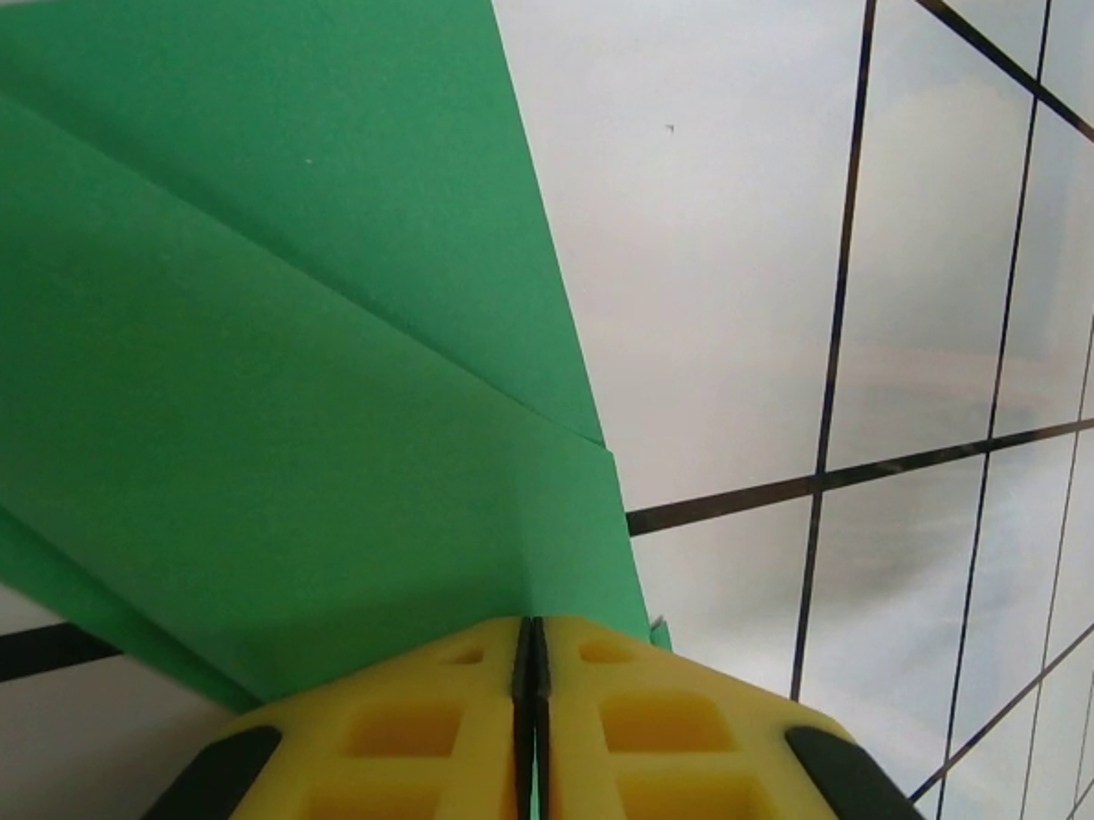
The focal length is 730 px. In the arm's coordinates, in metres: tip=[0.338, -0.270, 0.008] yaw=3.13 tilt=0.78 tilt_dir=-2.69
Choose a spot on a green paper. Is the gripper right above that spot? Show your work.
Green paper: at (307, 494)
Spot straight below the gripper: (524, 643)
Offset right in the picture ≈ -0.028 m
Offset up in the picture ≈ 0.027 m
Picture right, in the arm's axes = (cos(yaw), sin(yaw)) = (cos(3.13), sin(3.13)) = (-1.000, 0.012)
Picture up, in the arm's axes = (-sin(yaw), cos(yaw)) = (-0.012, -1.000)
Move = offset right × picture right + offset up × picture up = -0.028 × (-1.000, 0.012) + 0.027 × (-0.012, -1.000) = (0.028, -0.027) m
Goal = tip + move = (0.338, -0.270) + (0.028, -0.027) = (0.366, -0.297) m
Distance to move = √(0.028² + (-0.027)²) = 0.039 m
Lined up (within 0.02 m)? 0.039 ≥ 0.02, so no
